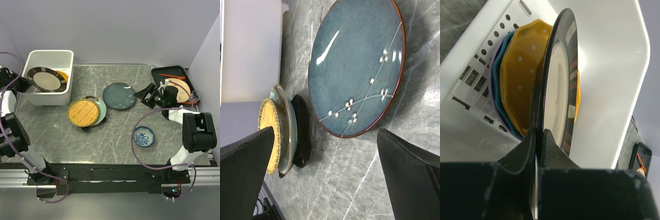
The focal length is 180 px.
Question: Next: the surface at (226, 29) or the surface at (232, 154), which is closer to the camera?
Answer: The surface at (232, 154)

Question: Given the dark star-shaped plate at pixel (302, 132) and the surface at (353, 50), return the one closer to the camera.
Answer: The surface at (353, 50)

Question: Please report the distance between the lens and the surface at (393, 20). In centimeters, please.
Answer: 19.7 centimetres

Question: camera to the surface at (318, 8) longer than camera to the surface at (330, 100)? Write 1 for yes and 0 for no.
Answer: 1

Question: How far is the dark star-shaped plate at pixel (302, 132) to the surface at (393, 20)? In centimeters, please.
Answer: 26.5 centimetres

